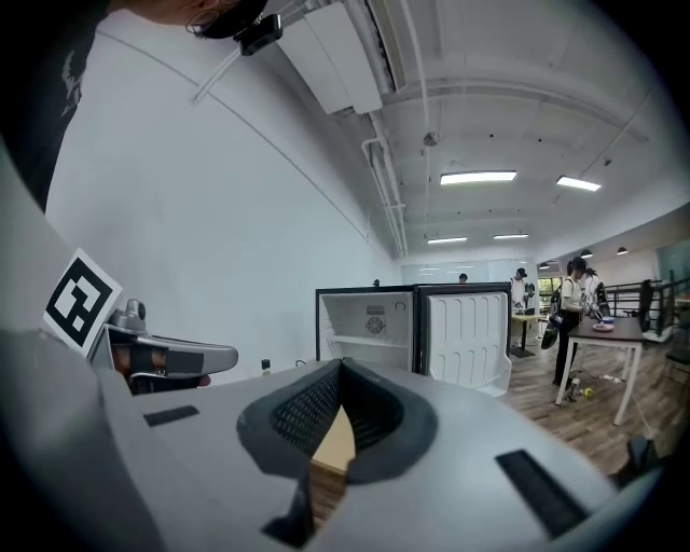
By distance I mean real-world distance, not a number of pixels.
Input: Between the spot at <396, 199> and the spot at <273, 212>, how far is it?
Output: It's about 213 cm.
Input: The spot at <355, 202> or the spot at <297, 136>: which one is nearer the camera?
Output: Closer: the spot at <297, 136>
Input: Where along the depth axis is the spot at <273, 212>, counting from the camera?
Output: About 82 cm from the camera.
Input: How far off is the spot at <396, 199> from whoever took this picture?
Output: Close to 235 cm.
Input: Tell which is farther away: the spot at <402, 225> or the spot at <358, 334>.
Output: I'd go with the spot at <402, 225>.
